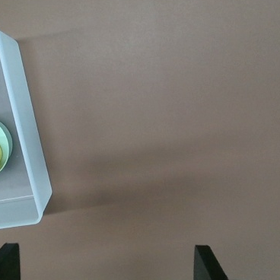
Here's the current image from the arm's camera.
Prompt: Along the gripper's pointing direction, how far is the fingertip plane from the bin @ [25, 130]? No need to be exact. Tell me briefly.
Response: Roughly 322 mm.

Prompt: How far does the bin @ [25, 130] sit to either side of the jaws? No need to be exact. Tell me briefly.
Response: Around 156 mm left.

